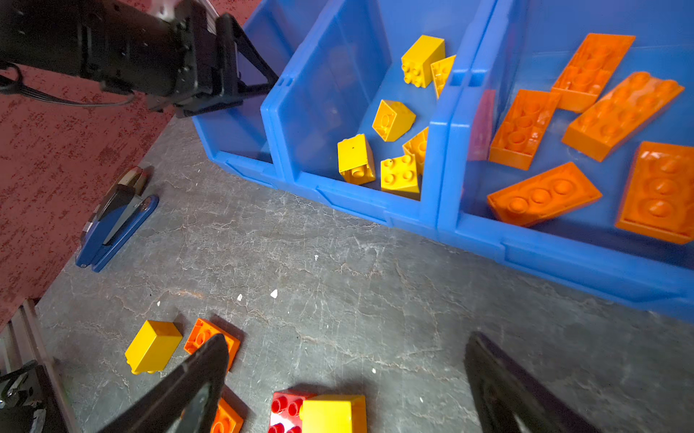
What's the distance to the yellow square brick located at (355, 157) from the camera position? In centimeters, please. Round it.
Roughly 25 centimeters from the viewpoint.

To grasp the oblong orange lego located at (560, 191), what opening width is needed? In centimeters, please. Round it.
My estimate is 3 centimeters.

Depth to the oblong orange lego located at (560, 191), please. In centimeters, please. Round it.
Around 18 centimeters.

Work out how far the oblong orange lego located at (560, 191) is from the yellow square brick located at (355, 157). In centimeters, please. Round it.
It comes to 17 centimeters.

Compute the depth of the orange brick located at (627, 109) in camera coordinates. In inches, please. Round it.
Its depth is about 7 inches.

